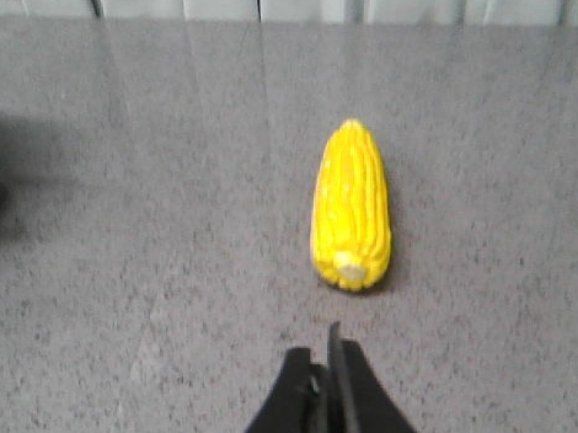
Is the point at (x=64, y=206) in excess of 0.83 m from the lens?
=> no
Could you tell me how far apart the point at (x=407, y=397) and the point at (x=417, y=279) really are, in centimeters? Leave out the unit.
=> 9.1
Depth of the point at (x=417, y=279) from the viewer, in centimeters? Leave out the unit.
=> 39.3
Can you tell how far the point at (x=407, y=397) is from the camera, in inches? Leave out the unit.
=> 12.8
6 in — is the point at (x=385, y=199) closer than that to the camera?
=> no
